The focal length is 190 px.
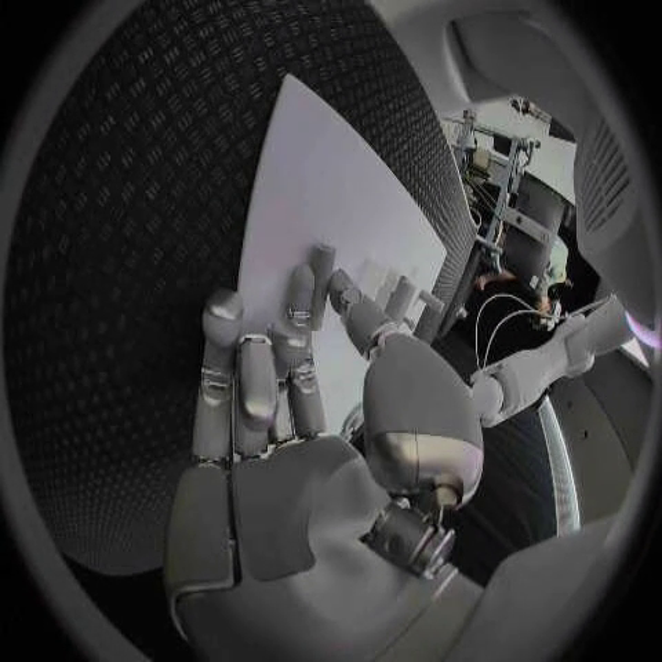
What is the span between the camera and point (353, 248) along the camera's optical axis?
0.145 m

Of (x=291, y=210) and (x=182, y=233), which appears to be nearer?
(x=182, y=233)

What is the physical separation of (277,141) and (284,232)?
0.042 m

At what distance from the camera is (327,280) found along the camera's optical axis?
0.134 meters

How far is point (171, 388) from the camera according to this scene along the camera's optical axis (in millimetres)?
96

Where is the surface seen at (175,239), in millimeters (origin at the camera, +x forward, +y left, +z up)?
(68, 72, 35)

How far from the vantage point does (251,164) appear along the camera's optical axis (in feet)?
0.247

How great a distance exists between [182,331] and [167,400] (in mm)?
46

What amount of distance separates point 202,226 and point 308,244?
0.214 feet

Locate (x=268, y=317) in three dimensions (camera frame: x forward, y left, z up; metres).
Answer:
(0.121, 0.039, 0.006)

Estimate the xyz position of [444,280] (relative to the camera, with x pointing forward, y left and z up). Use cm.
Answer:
(40.9, -30.2, 10.0)

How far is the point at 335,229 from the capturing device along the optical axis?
125mm

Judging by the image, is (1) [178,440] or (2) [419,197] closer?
(1) [178,440]

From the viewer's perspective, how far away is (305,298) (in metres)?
0.122

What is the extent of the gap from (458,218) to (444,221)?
0.097 meters

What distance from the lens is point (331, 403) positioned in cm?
25.8

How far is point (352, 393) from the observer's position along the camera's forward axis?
295 millimetres

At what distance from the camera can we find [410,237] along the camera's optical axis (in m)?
0.197

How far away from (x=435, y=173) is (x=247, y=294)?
0.809 feet

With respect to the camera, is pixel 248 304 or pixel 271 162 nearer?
pixel 271 162

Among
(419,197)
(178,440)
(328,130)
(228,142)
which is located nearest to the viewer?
(228,142)

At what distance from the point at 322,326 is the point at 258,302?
64 mm

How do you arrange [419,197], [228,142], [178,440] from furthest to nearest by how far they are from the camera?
1. [419,197]
2. [178,440]
3. [228,142]
